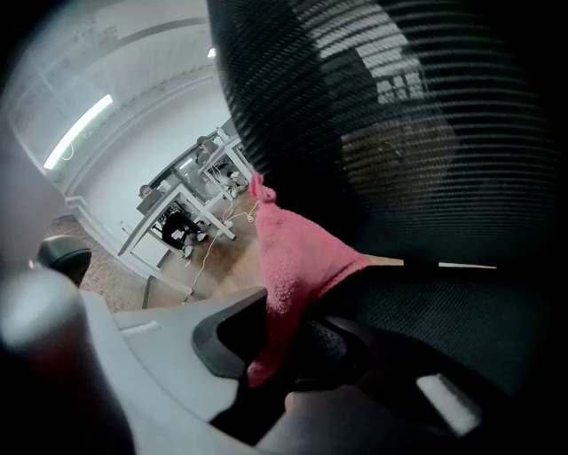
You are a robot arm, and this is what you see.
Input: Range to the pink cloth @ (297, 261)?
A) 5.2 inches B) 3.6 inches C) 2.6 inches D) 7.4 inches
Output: B)
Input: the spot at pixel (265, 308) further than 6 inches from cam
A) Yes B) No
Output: B)
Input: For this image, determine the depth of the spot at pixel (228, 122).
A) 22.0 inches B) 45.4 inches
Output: B)
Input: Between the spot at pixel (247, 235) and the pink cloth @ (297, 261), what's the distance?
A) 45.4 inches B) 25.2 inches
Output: A)
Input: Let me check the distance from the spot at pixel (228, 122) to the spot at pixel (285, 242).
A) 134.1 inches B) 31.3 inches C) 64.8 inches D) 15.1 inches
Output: C)
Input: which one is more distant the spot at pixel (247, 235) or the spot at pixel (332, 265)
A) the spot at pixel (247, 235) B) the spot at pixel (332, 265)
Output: A)
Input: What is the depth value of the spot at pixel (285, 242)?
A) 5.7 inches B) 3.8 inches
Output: B)
